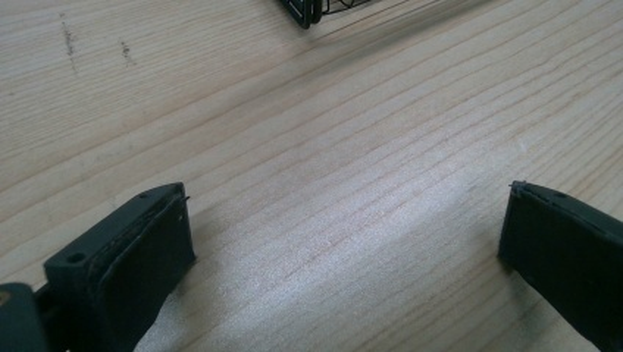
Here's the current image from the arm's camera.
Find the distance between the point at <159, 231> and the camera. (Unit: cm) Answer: 7.0 cm
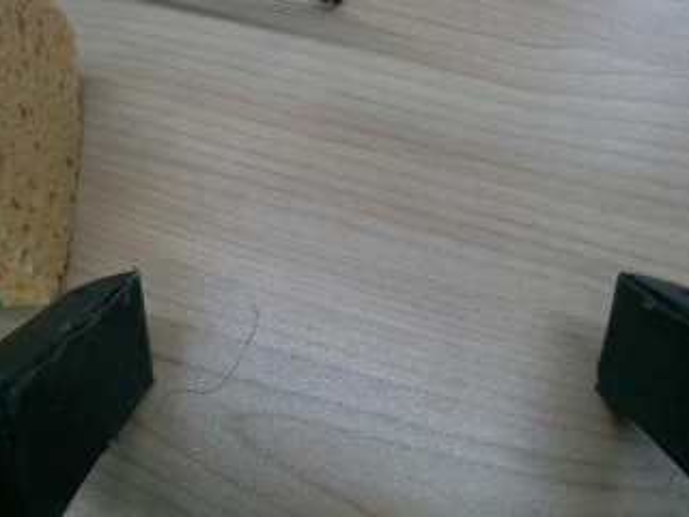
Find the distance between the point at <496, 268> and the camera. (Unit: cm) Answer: 10.8 cm
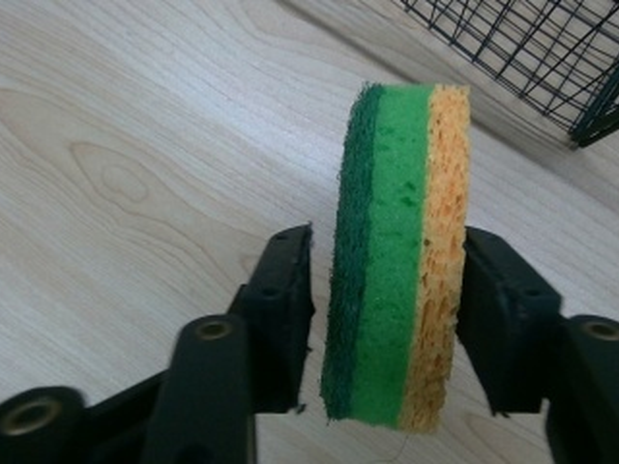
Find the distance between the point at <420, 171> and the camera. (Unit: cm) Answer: 7.7 cm
